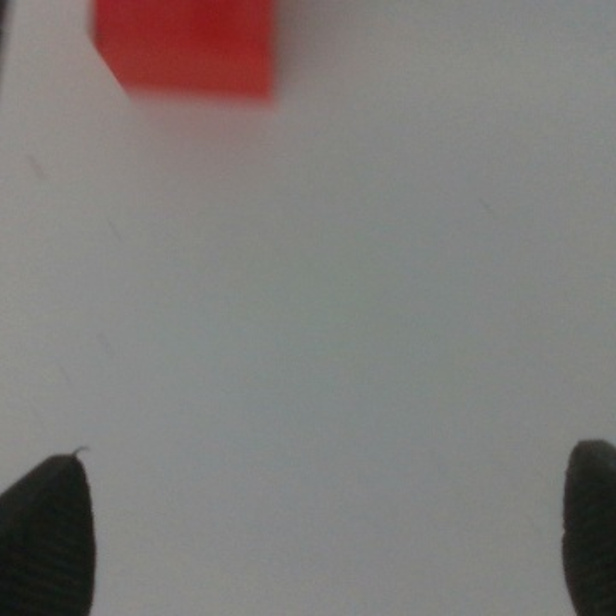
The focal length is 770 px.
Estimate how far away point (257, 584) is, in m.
0.272
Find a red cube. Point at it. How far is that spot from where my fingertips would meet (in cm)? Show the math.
Where the fingertips would meet: at (333, 498), depth ≈ 11.9 cm
Red cube: at (187, 48), depth ≈ 22.6 cm
Forward = object depth - fingertip depth = 22.6 - 11.9 = 10.7 cm
Right of the fingertips ≈ -3.9 cm
Down from the fingertips ≈ -10.5 cm
Straight-line distance = √(forward² + right² + down²) = √(10.7² + (-3.9)² + (-10.5)²) = 15.5 cm
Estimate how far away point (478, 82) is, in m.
0.274
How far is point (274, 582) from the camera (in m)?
0.272
